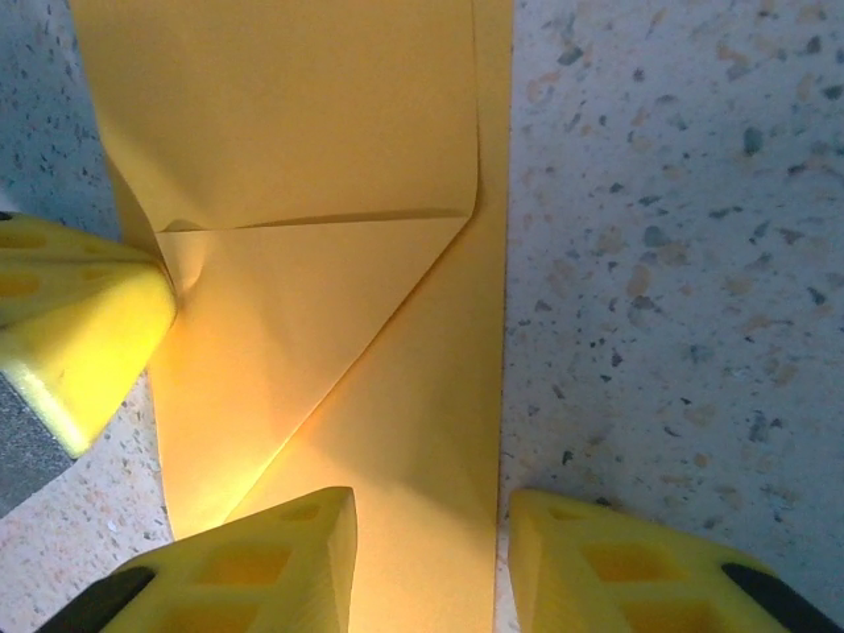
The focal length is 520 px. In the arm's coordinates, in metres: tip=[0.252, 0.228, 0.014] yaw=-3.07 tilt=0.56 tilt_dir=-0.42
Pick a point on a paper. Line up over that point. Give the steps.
Paper: at (294, 144)
Where the gripper would land: (447, 497)
Error right in the picture ≈ -0.031 m
Error up in the picture ≈ 0.066 m
Picture right, in the arm's axes = (cos(yaw), sin(yaw)) = (cos(-3.07), sin(-3.07)) = (-0.997, -0.072)
Picture up, in the arm's axes = (-sin(yaw), cos(yaw)) = (0.072, -0.997)
Move = error right * picture right + error up * picture up = -0.031 * (-0.997, -0.072) + 0.066 * (0.072, -0.997) = (0.036, -0.064) m
Target = tip + move = (0.252, 0.228) + (0.036, -0.064) = (0.288, 0.164) m
Distance to move = sqrt(0.036^2 + (-0.064)^2) = 0.073 m
Already lined up (within 0.02 m)? 0.073 >= 0.02, so no
